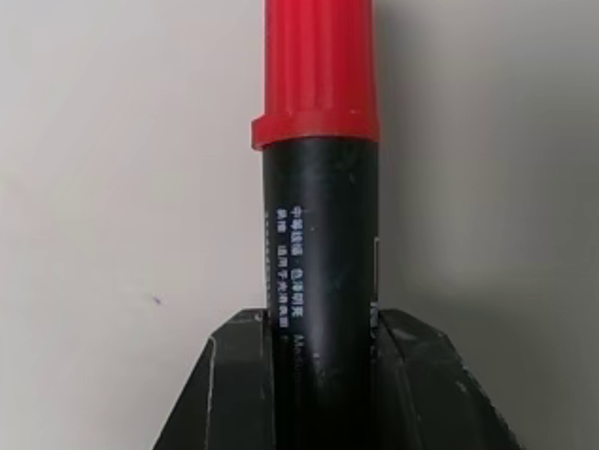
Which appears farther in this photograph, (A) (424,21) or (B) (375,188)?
(A) (424,21)

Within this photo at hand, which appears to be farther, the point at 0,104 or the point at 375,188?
the point at 0,104

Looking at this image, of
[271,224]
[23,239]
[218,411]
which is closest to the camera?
[218,411]

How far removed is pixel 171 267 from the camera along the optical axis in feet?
0.475

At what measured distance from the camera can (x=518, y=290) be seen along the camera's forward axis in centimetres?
14.8

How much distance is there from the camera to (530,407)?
0.146 m

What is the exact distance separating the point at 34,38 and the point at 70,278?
0.157 feet

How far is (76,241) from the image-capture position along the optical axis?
0.144m

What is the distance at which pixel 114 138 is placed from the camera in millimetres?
147

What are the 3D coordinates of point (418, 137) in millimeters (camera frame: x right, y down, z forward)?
(23, -17, 150)

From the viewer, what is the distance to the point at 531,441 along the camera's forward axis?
0.479ft

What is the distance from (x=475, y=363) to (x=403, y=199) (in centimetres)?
3.5

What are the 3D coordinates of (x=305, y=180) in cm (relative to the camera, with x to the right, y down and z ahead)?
(0.1, -0.6, 10.7)

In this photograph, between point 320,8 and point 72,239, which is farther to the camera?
point 72,239

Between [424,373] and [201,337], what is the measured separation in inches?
2.30

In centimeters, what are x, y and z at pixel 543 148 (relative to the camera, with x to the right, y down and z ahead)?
(4.8, -1.5, 15.1)

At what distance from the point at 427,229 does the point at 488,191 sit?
14 millimetres

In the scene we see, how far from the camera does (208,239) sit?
0.478 feet

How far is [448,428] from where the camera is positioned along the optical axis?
87mm

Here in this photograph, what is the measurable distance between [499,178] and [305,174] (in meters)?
0.057

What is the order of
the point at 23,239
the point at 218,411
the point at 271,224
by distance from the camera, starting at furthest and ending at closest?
the point at 23,239
the point at 271,224
the point at 218,411

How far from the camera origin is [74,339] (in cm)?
14.2
